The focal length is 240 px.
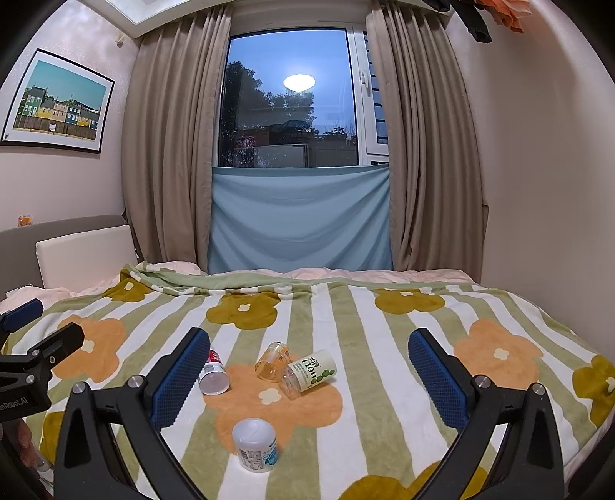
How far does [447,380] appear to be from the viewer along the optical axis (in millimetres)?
69

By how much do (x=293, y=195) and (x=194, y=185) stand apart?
529 mm

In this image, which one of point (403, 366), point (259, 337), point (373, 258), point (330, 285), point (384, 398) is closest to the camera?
point (384, 398)

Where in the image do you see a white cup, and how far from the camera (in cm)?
[255,444], 22.1 cm

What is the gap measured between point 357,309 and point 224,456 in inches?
20.64

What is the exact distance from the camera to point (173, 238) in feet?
3.428

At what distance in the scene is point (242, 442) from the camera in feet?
0.726

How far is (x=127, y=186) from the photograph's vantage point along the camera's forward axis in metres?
1.009

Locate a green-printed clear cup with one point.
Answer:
(308, 374)

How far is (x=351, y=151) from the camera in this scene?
118.0cm

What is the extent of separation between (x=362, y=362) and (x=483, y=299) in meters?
0.449

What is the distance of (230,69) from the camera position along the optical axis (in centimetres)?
107.4

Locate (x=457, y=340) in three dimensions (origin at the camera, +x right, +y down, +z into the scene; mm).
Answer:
(362, 190, 469)

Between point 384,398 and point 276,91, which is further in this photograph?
point 276,91

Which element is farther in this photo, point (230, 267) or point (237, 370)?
point (230, 267)

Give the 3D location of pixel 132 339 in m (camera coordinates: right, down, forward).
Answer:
(-0.477, 0.210, 0.485)

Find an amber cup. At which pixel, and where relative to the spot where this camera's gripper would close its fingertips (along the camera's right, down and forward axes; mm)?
[272, 361], offset (-71, 160, 306)

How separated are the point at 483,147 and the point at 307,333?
4.019ft

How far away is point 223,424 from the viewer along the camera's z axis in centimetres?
31.0

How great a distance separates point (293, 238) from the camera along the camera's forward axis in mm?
1238
